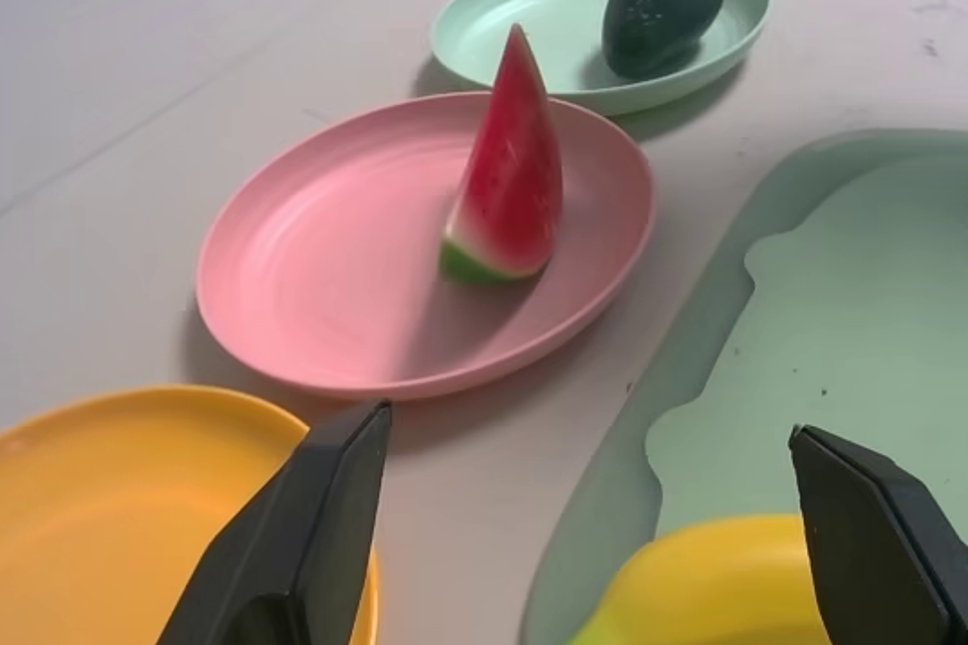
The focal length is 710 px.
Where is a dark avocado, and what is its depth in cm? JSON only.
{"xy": [663, 9], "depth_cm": 36.6}
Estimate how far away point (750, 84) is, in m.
0.380
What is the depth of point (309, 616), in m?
0.082
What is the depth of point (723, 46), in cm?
40.1
